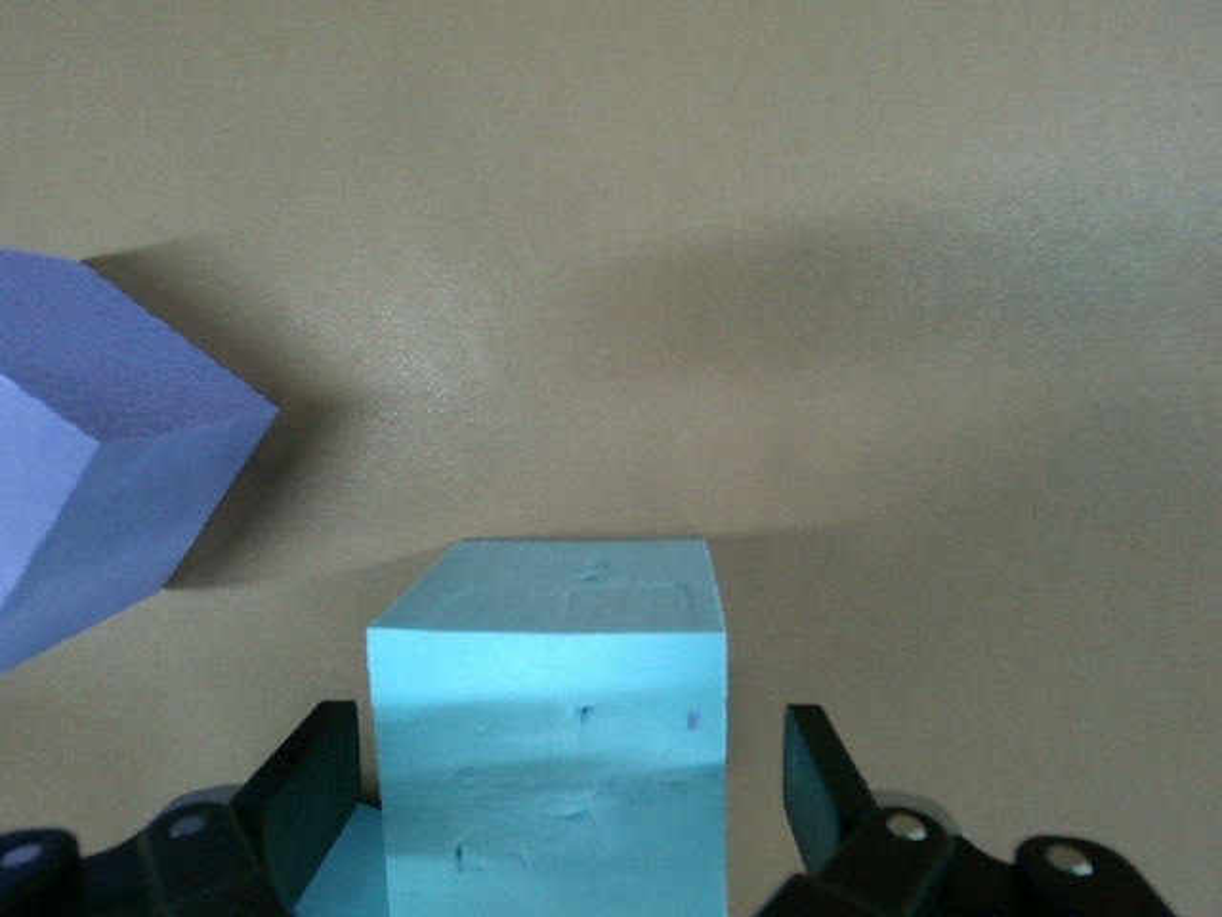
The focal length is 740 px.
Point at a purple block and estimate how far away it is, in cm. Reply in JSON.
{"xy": [128, 430], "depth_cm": 13.2}
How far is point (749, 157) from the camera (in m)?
0.16
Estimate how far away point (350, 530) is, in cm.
18.4
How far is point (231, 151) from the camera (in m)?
0.17
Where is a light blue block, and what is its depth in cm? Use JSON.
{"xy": [548, 673], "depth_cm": 12.5}
